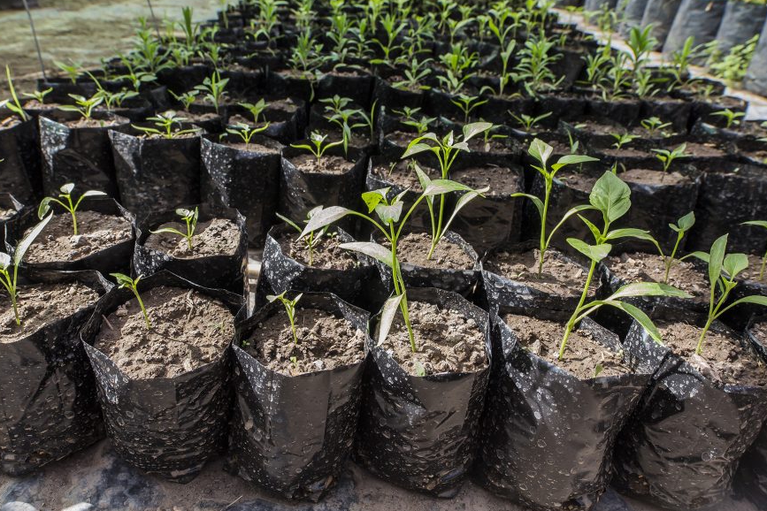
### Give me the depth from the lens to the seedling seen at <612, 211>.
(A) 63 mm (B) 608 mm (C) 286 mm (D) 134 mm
B

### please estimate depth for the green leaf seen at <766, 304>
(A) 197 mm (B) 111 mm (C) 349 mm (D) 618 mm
D

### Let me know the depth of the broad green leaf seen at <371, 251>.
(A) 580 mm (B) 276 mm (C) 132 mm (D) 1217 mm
A

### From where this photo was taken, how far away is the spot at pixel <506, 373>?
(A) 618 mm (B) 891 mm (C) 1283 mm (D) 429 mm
A

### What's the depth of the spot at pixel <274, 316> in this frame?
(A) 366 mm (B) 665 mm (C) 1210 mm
B

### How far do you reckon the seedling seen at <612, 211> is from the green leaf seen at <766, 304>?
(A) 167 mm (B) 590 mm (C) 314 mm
A

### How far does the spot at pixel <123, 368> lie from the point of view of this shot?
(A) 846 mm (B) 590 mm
B

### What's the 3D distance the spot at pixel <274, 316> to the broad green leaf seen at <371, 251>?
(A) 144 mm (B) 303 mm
A

